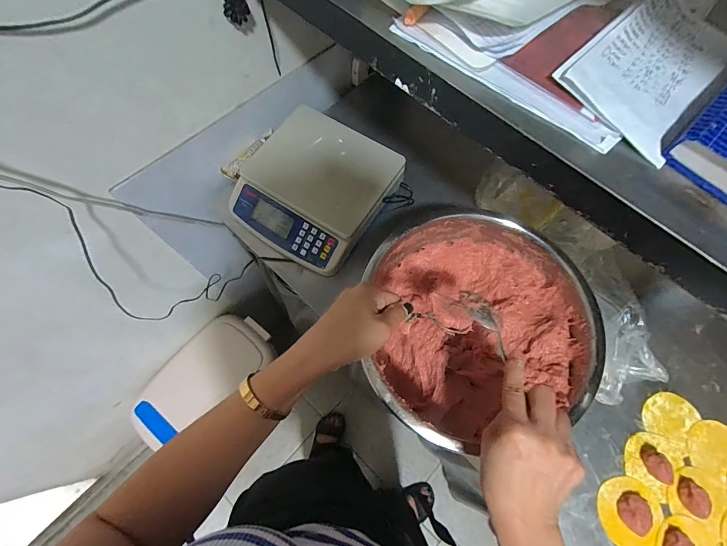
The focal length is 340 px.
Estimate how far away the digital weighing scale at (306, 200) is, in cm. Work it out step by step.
Endpoints: (356, 131), (270, 248)
True size ~ 23.6 cm
Size in the image = sqrt((356 - 270)**2 + (248 - 131)**2) = 145 px
Distance = focal length * true size / size in the image = 340 * 23.6 / 145 = 55.3 cm
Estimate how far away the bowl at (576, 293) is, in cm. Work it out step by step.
Endpoints: (473, 210), (473, 464)
True size ~ 34.3 cm
Size in the image = 464 - 210 = 254 px
Distance = focal length * true size / size in the image = 340 * 34.3 / 254 = 45.9 cm
